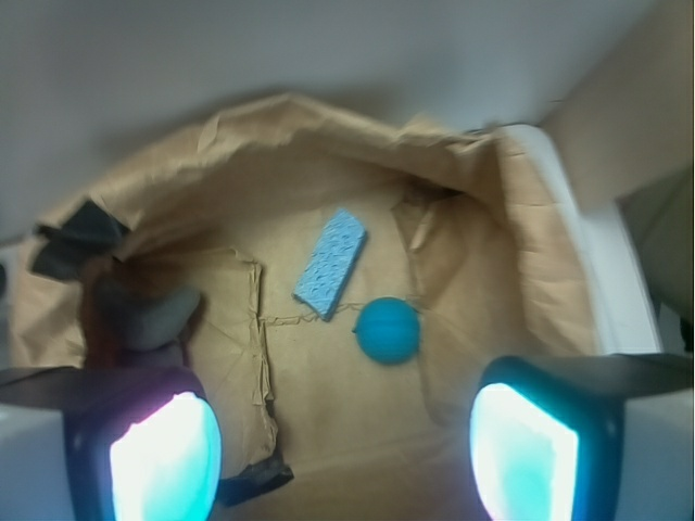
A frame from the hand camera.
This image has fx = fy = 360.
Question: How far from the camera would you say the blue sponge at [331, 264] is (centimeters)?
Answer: 23.7 centimeters.

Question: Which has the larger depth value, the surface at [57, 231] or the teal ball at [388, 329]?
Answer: The teal ball at [388, 329].

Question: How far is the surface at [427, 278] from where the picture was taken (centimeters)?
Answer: 24.1 centimeters.

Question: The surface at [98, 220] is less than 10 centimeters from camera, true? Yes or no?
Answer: No.

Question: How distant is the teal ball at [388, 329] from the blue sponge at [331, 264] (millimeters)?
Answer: 55 millimeters.

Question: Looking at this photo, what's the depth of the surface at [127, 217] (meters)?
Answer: 0.176 meters.

